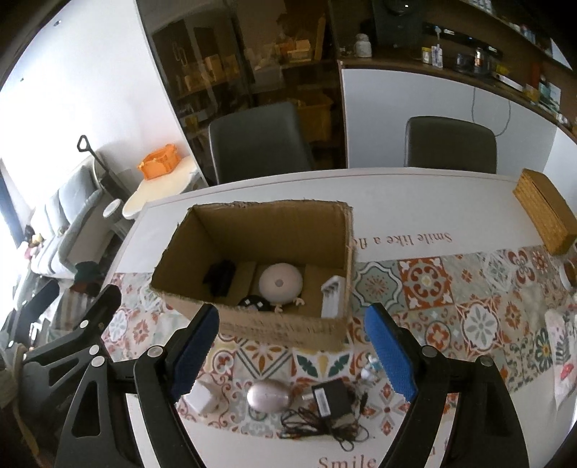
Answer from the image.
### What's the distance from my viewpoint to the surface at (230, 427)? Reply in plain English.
241 mm, roughly.

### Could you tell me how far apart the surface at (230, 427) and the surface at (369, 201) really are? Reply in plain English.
I'd say 514 mm.

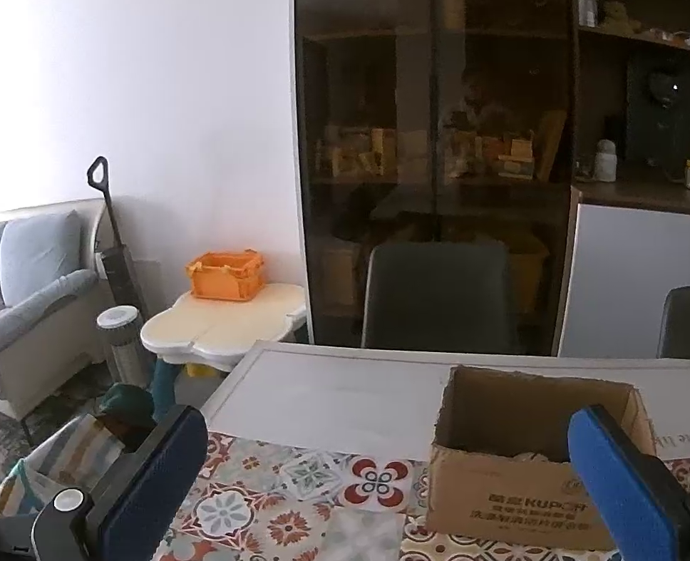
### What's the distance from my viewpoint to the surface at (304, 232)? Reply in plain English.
1434 mm, roughly.

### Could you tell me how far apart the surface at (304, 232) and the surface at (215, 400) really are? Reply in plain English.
I'd say 800 mm.

